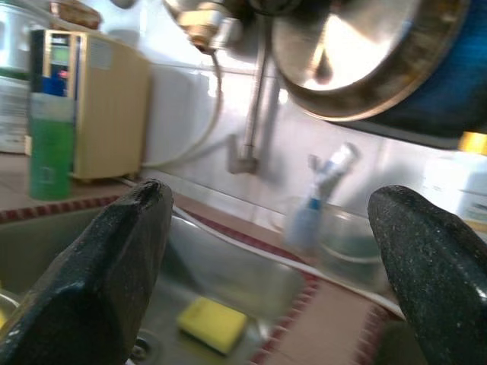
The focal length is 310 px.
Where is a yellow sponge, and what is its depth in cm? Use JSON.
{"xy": [215, 323], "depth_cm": 49.2}
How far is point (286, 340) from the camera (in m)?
0.291
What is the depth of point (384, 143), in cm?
47.0
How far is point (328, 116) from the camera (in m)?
0.476
